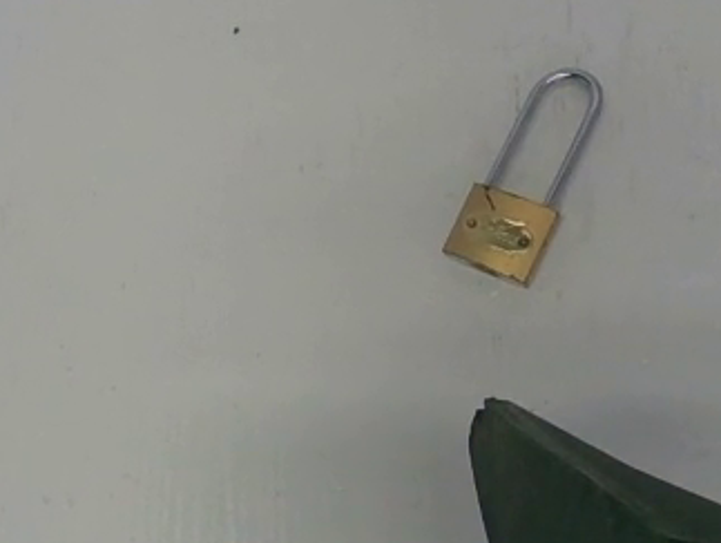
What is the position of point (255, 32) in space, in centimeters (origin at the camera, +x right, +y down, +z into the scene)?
(-4.4, -9.8, 35.8)

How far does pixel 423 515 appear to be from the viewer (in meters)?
0.29

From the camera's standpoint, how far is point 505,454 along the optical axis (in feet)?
0.45

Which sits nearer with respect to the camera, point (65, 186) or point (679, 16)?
point (679, 16)

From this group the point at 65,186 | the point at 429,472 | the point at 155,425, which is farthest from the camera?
the point at 65,186

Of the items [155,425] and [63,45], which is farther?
[63,45]

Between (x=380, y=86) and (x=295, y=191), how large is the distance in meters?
0.05

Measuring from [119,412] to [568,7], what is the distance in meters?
0.22

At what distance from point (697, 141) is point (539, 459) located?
7.77 inches

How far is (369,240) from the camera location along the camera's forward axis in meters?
0.32

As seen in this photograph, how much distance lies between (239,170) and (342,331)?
0.08 meters

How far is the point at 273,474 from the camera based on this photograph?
1.009 ft

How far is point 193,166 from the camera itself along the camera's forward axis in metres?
0.35

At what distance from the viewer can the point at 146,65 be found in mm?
373

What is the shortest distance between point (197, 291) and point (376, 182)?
81 millimetres

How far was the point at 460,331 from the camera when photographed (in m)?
0.30

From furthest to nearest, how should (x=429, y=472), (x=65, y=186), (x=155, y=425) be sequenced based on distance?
1. (x=65, y=186)
2. (x=155, y=425)
3. (x=429, y=472)

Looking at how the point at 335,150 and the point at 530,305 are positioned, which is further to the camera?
the point at 335,150

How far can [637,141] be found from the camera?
0.30 m

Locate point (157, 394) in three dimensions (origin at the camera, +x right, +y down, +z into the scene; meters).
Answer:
(-0.079, 0.048, 0.331)

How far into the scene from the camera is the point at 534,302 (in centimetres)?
29.4

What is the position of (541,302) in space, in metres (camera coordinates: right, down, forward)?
(0.057, 0.010, 0.294)
